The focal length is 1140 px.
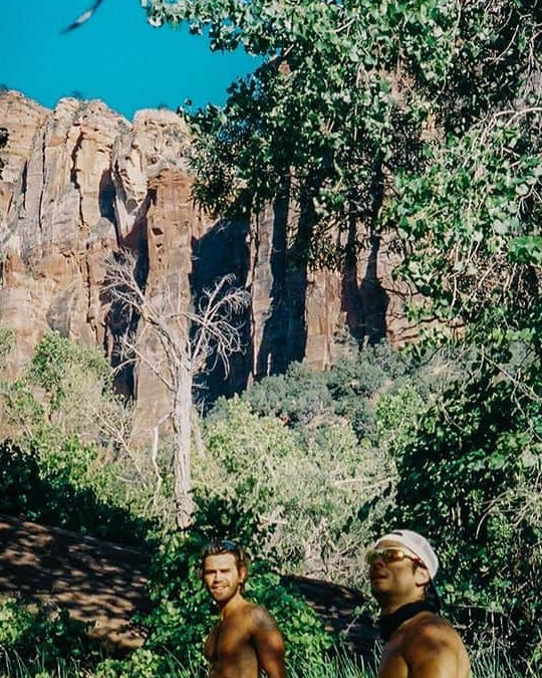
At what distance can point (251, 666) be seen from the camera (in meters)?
4.55

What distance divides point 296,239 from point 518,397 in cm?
392

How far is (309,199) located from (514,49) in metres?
2.24

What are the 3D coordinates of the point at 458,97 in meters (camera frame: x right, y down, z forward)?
(1.67, -2.15, 10.53)

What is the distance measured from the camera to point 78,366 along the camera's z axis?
1895 inches

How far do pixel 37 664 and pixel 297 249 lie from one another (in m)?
4.98

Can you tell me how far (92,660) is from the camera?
972cm

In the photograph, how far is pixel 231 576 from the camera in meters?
4.74

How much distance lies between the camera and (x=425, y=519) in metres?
8.92

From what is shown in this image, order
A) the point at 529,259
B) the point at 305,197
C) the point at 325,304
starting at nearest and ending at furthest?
the point at 529,259 < the point at 305,197 < the point at 325,304

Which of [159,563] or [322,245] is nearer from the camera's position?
[159,563]

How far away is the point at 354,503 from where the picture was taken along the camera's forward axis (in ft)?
72.3

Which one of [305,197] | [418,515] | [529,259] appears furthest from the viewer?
[305,197]

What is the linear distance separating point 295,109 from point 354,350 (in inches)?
1859

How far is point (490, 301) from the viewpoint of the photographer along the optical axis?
28.3ft

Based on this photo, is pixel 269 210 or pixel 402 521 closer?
pixel 402 521

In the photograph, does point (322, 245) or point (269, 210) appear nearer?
point (322, 245)

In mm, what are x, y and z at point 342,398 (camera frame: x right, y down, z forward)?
(3262, 2734, 52192)

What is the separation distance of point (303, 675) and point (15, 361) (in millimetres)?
70227

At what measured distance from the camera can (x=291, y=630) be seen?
27.3 ft

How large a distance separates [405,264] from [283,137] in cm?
240

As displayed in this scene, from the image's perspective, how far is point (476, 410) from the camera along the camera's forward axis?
8.79 metres

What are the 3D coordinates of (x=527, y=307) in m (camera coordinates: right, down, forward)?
(1.89, -0.22, 8.59)
